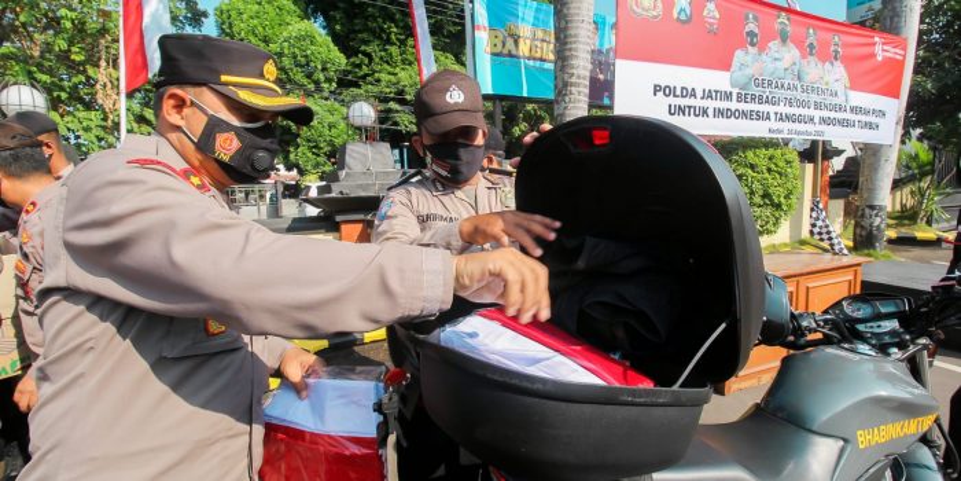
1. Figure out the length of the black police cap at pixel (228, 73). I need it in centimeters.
26 centimeters
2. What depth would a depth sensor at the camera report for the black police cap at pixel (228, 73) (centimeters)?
104 centimeters
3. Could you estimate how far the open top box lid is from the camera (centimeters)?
109 centimeters
